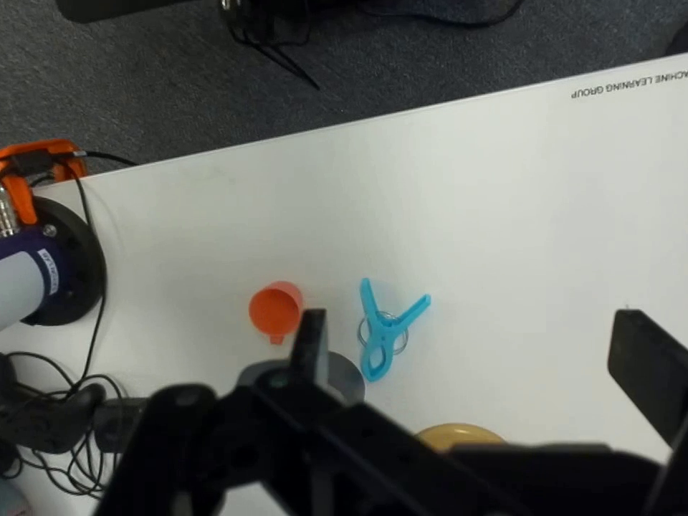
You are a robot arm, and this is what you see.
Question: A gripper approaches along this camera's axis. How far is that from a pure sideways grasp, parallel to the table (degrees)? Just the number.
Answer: 69

